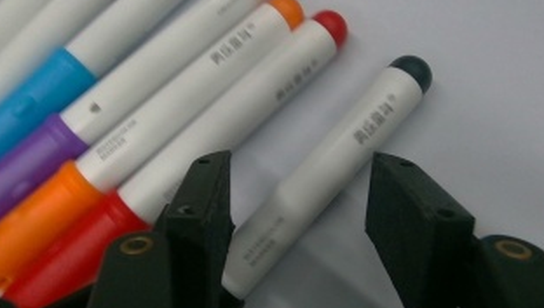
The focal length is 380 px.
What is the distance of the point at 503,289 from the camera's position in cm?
5.6

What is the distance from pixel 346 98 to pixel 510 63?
0.188 ft

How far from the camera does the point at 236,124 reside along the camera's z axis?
0.12 m

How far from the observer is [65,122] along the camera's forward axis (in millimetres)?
118

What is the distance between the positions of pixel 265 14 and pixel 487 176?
3.49 inches

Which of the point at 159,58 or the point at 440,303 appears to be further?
the point at 159,58

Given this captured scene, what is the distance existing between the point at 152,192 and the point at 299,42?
67mm

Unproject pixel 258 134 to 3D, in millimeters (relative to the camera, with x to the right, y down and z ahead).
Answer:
(-4, -6, 128)

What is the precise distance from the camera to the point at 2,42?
131mm

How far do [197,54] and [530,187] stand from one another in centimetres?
11.5

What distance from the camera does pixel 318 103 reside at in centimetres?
13.0

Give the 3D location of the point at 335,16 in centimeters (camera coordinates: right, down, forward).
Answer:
(2.2, -4.7, 12.9)

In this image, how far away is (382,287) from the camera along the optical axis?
0.11m

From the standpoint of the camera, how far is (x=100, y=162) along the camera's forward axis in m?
0.11

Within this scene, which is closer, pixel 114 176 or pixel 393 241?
pixel 393 241

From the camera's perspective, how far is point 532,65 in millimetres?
130
